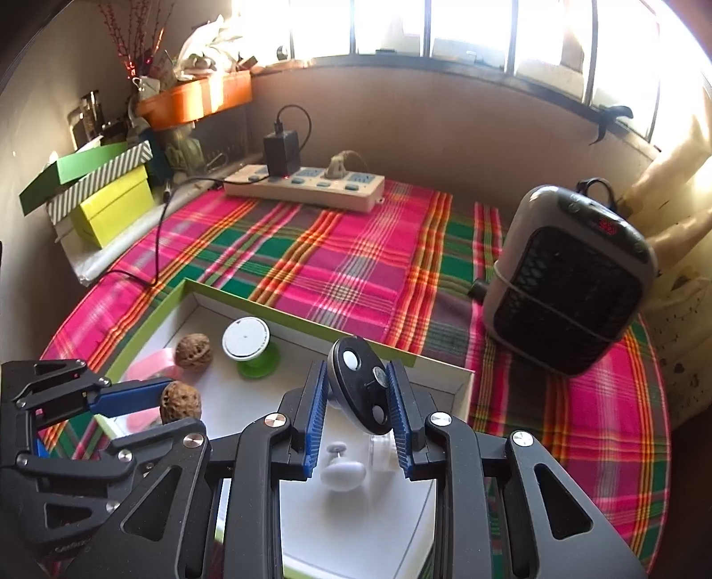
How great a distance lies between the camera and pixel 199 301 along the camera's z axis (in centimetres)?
22.4

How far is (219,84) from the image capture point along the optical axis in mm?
348

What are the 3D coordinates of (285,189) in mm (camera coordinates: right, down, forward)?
(-97, -155, 357)

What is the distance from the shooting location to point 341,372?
0.345ft

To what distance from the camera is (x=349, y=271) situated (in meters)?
0.262

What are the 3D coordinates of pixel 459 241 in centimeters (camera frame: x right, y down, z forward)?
(12.6, -6.9, 30.5)

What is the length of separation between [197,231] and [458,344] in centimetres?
34.5

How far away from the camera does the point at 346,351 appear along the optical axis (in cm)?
11.5

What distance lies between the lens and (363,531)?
11.6cm

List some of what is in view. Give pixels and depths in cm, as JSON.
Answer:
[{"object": "white knob", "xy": [342, 472], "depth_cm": 12.3}, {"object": "orange planter", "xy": [196, 100], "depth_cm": 33.4}, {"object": "black charger", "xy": [282, 153], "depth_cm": 34.3}, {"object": "grey-and-black fan heater", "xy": [570, 281], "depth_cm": 13.2}, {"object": "brown walnut", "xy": [180, 402], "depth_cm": 11.2}]

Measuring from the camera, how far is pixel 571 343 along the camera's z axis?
0.149 m

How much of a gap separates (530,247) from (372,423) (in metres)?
0.137

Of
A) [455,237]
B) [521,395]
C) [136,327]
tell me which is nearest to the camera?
[521,395]

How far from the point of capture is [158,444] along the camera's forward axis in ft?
0.252

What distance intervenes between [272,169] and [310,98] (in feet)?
0.694

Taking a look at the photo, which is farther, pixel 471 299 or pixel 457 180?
pixel 457 180

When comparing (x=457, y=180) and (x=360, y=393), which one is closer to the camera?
(x=360, y=393)

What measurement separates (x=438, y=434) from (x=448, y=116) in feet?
1.506
